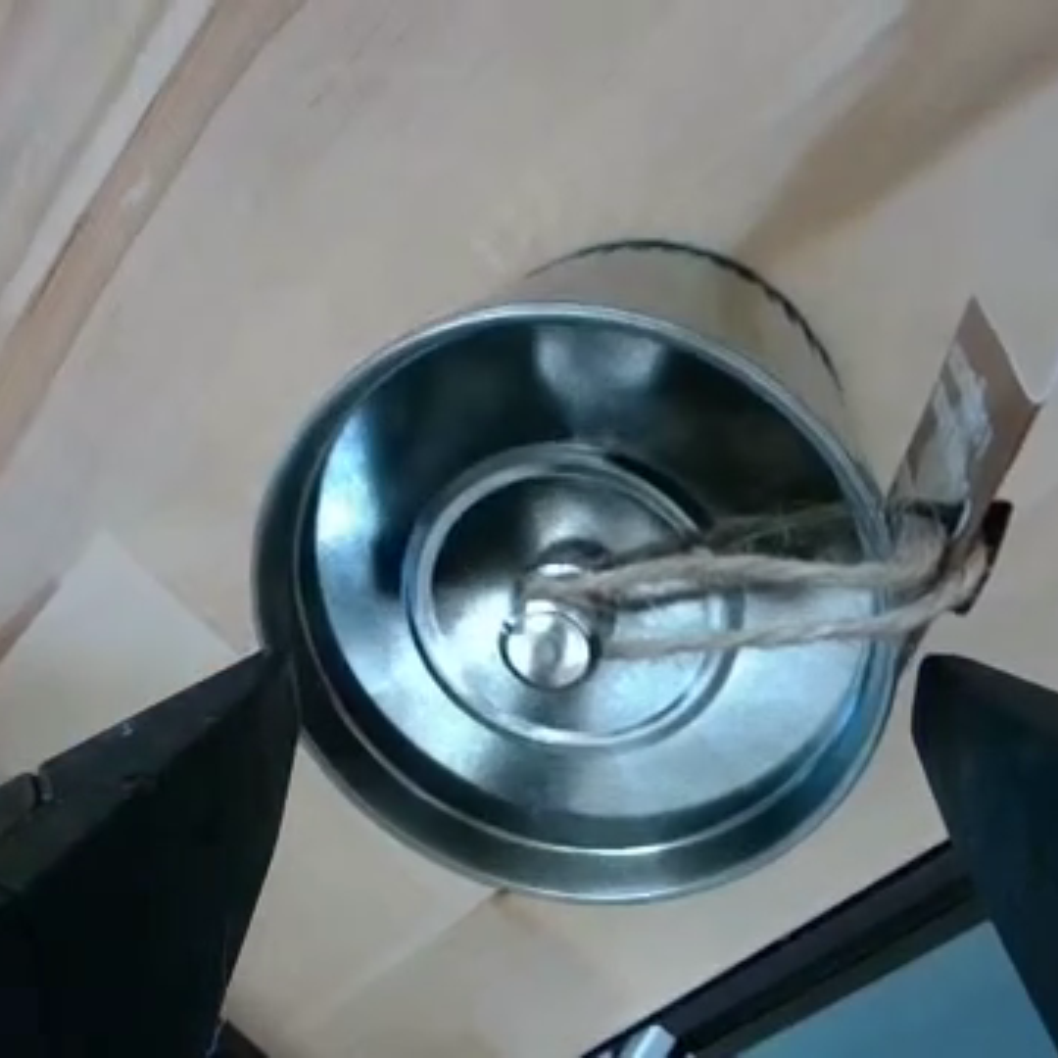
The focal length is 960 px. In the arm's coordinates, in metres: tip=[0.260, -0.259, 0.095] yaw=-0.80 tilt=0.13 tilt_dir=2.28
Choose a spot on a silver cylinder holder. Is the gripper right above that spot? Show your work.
Silver cylinder holder: pixel (583, 633)
Spot straight below the gripper: (603, 691)
Gap right in the picture ≈ -0.002 m
Gap up in the picture ≈ 0.008 m
Picture right, in the arm's axes = (cos(yaw), sin(yaw)) = (cos(-0.80), sin(-0.80)) = (0.697, -0.717)
Picture up, in the arm's axes = (-sin(yaw), cos(yaw)) = (0.717, 0.697)
Move = gap right * picture right + gap up * picture up = -0.002 * (0.697, -0.717) + 0.008 * (0.717, 0.697) = (0.004, 0.007) m
New position = tip + move = (0.260, -0.259) + (0.004, 0.007) = (0.264, -0.252) m
Distance to move = sqrt(0.004^2 + 0.007^2) = 0.008 m
Lined up (within 0.02 m)? 0.008 < 0.02, so yes
